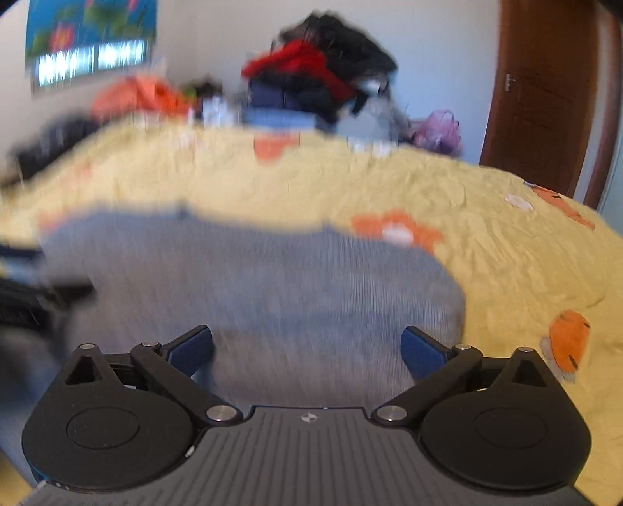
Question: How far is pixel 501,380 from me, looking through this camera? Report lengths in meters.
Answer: 0.061 m

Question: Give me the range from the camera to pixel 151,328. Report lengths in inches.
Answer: 6.5 in

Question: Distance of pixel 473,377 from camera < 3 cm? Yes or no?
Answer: no

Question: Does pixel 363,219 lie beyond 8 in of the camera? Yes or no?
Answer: yes

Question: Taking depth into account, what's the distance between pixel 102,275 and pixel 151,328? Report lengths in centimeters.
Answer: 8.5 cm

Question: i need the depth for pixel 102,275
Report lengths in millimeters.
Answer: 199 mm

